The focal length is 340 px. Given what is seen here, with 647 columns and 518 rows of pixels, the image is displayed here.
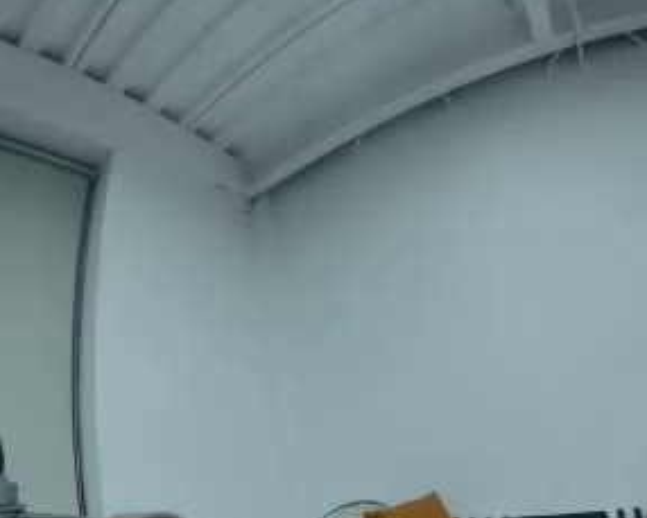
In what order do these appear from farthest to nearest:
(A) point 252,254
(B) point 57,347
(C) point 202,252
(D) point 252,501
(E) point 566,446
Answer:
(A) point 252,254
(C) point 202,252
(D) point 252,501
(B) point 57,347
(E) point 566,446

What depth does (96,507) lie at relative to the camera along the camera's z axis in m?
1.002

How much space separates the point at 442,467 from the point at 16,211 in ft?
8.257

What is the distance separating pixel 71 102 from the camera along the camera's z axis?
5.316ft

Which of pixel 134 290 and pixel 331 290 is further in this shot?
pixel 331 290

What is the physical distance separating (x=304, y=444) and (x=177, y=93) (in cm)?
228.7

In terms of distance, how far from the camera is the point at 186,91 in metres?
2.022

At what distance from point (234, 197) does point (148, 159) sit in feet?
2.356

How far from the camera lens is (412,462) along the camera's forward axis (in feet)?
4.866

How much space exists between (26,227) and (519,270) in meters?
2.463

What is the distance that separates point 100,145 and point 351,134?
4.860ft

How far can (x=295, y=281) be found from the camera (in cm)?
232.6

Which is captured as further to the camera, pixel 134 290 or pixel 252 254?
pixel 252 254

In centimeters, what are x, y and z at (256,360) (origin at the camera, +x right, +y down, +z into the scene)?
(-43.6, 65.0, 212.8)

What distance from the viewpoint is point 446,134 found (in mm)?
2106

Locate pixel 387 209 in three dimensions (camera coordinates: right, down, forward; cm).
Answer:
(38.6, -30.6, 213.6)

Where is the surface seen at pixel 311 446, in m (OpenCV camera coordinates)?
(-0.061, 1.101, 1.808)

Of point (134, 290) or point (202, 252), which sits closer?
point (134, 290)

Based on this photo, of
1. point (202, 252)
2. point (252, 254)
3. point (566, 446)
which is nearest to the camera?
point (566, 446)

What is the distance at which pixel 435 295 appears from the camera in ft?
5.851

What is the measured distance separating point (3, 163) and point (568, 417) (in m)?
3.012

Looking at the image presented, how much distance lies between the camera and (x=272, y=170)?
244.8 cm

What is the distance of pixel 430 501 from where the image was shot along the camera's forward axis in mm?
1258
